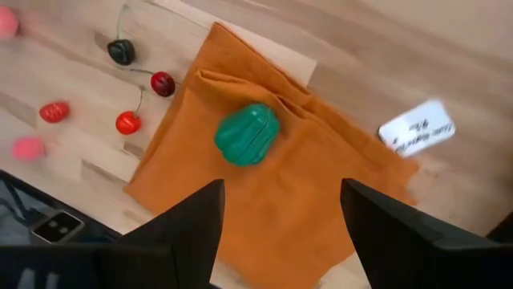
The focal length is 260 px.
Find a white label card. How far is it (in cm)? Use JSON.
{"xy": [417, 128], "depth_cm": 21.6}
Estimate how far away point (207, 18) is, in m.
0.226
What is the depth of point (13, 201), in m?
0.368
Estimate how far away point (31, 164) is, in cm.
35.8
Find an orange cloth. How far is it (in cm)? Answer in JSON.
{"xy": [272, 200], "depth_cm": 27.2}
